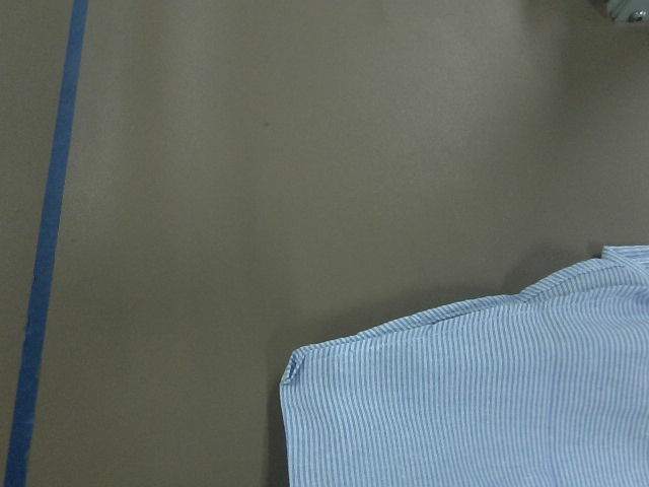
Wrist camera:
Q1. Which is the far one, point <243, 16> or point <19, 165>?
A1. point <243, 16>

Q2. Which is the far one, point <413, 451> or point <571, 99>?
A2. point <571, 99>

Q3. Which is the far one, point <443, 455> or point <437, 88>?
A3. point <437, 88>

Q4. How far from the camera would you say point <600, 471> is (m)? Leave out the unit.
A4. 0.238

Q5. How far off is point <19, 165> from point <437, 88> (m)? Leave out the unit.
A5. 0.257

